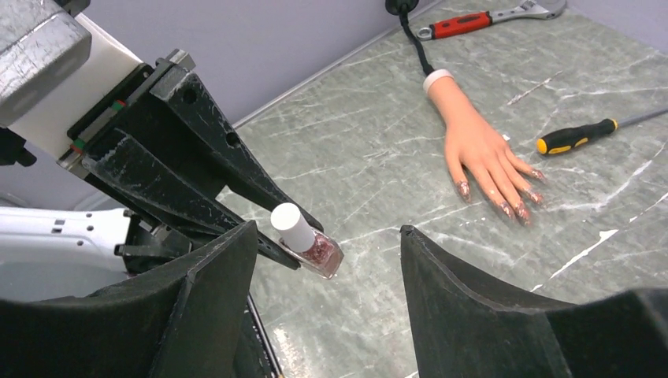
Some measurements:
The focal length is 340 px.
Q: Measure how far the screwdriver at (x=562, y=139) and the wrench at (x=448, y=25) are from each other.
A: I get 32 cm.
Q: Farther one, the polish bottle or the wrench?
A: The wrench is farther.
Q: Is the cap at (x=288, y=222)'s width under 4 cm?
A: yes
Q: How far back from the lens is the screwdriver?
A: Depth: 45 cm.
